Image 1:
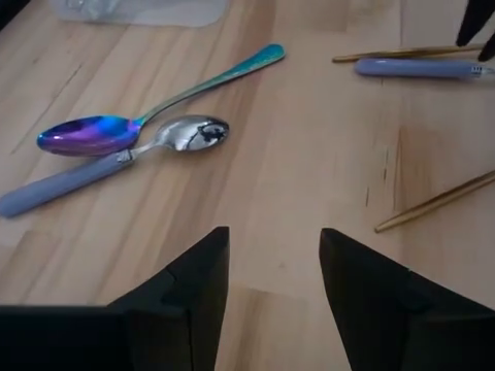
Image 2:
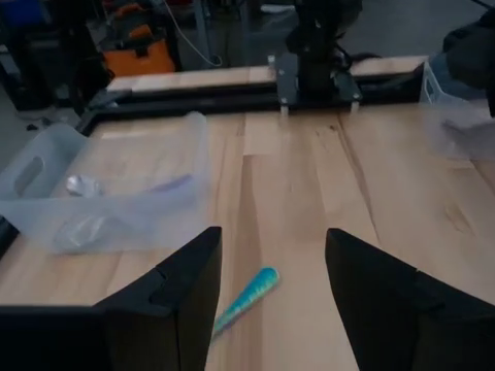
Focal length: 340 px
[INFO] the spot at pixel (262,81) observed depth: 23.2 inches
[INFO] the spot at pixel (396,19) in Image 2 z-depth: 134.0 inches
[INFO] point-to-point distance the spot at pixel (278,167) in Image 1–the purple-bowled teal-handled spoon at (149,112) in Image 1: 4.5 inches
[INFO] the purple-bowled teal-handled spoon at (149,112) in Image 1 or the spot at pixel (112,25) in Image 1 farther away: The spot at pixel (112,25) in Image 1
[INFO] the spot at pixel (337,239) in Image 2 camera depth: 3.8 inches
